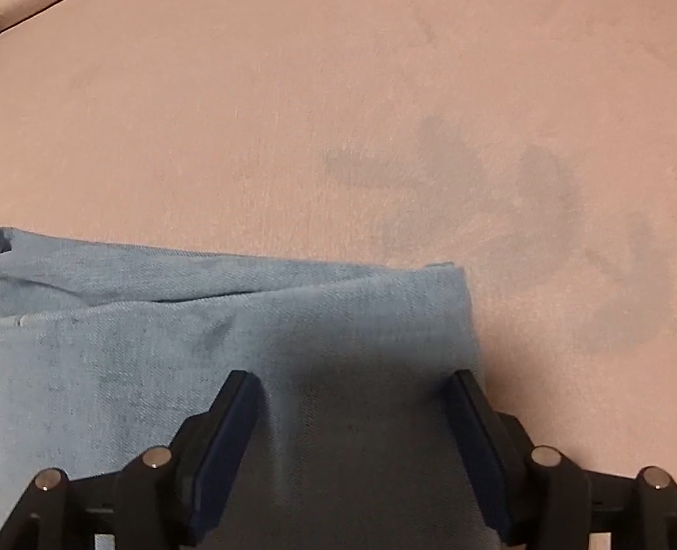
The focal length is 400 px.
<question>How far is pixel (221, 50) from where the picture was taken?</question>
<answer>208 millimeters</answer>
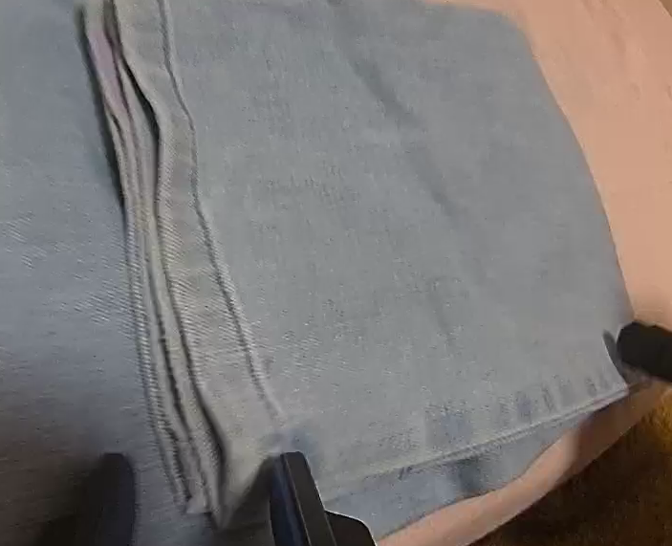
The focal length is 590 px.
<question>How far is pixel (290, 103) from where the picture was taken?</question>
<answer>168 millimeters</answer>
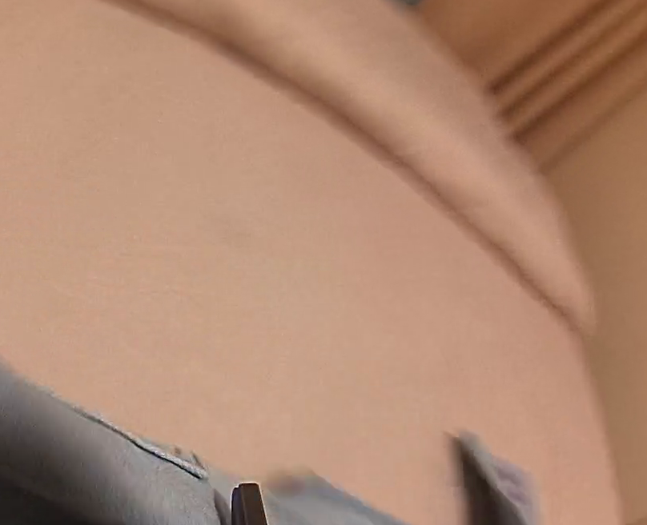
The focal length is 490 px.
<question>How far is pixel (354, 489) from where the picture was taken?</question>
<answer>298 millimeters</answer>
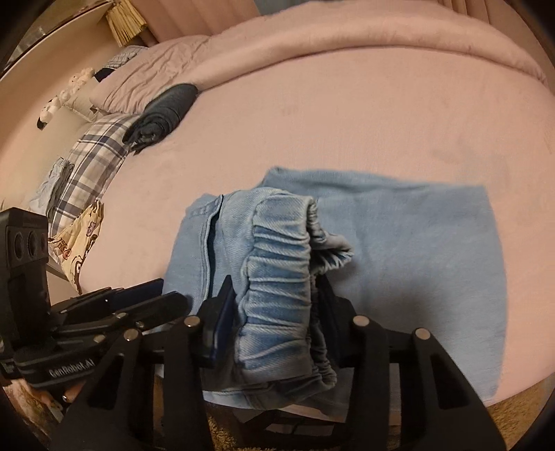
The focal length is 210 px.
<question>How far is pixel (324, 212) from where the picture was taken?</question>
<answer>179 millimeters</answer>
